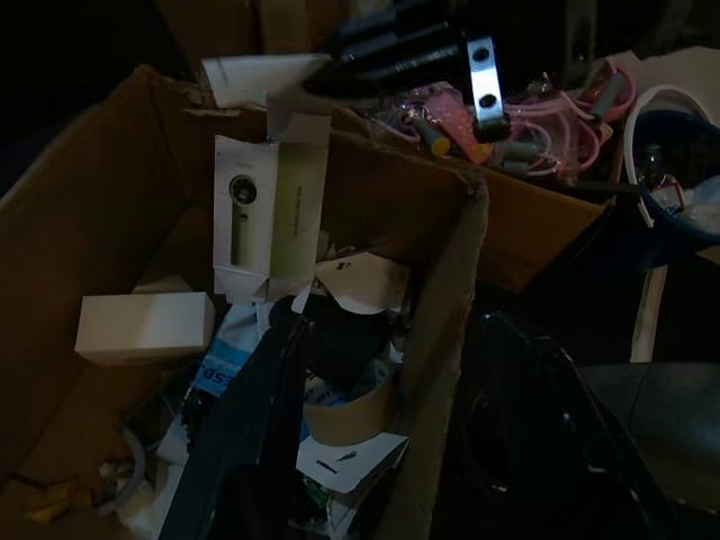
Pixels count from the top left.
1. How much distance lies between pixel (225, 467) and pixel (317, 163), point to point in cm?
Looks like 30.5 centimeters.
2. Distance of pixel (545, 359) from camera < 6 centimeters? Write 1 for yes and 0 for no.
0
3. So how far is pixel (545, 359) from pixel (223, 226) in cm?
About 32.8 centimeters apart.
